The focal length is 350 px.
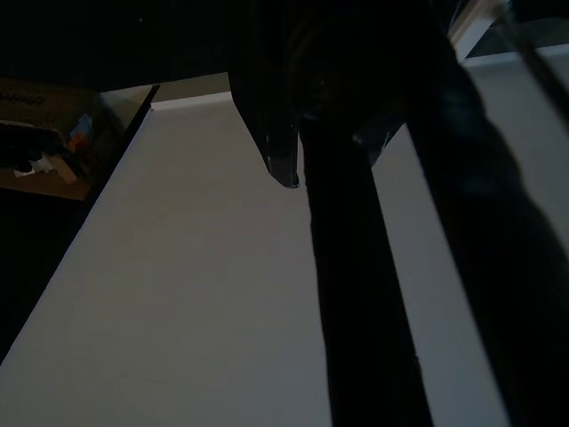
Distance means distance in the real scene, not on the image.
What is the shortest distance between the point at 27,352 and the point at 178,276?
8.82 inches

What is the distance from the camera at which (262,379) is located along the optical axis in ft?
1.24

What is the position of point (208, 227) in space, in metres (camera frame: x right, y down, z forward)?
(-0.114, 0.011, 0.518)

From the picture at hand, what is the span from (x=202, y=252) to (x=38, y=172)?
753 mm

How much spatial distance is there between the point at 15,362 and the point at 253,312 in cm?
33.0

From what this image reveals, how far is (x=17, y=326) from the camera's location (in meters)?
0.49

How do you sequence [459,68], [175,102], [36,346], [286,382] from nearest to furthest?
[459,68] < [286,382] < [36,346] < [175,102]

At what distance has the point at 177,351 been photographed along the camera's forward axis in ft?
1.37

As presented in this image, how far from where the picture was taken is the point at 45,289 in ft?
1.73

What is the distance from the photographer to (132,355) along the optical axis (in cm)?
42.9

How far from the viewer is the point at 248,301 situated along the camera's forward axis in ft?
1.42

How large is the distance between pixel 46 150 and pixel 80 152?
0.369 feet

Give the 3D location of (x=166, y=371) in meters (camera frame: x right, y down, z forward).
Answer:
(-0.139, 0.176, 0.407)

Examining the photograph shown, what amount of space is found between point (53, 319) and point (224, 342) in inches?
10.48

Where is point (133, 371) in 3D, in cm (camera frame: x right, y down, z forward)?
(-18.1, 18.1, 41.7)

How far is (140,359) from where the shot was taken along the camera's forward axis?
42.3cm

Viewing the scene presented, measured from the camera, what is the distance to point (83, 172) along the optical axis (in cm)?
91.0

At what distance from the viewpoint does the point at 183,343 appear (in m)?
0.42

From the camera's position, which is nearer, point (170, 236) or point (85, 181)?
point (170, 236)

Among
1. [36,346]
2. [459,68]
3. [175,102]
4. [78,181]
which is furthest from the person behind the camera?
[78,181]

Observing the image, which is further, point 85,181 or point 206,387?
point 85,181

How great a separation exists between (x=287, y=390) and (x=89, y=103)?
0.81 m

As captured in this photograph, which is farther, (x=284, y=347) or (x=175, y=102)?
(x=175, y=102)
